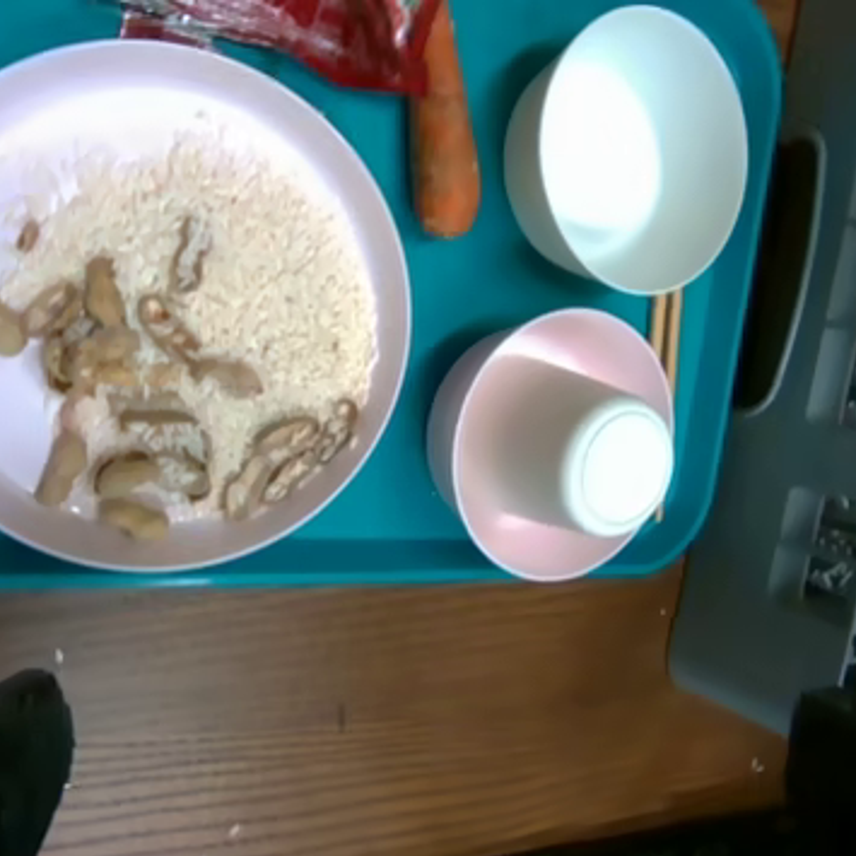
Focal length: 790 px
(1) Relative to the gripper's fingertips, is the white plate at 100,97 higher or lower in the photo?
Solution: In the photo, the white plate at 100,97 appears higher than the gripper's fingertips.
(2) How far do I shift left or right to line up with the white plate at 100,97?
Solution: It comes to 11.3 cm to the left.
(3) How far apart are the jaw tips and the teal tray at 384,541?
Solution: roughly 26.5 cm
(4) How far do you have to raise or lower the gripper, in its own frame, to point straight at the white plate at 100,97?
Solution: It's 5.9 cm up in the gripper's frame.
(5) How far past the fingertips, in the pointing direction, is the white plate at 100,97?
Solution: 21.7 cm more.
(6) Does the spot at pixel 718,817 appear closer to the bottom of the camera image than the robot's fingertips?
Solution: Yes.
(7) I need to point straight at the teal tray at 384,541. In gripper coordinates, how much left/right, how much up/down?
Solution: The gripper should go 2.2 cm to the left and 12.9 cm down.
